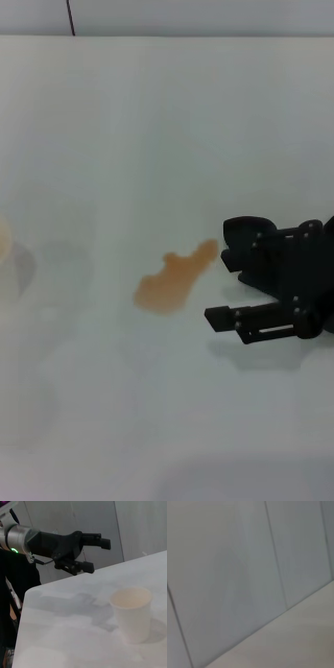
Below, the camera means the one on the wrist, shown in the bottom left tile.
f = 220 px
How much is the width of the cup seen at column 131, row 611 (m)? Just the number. 0.061
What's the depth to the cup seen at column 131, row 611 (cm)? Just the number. 36.0
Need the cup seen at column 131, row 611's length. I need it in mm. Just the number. 102
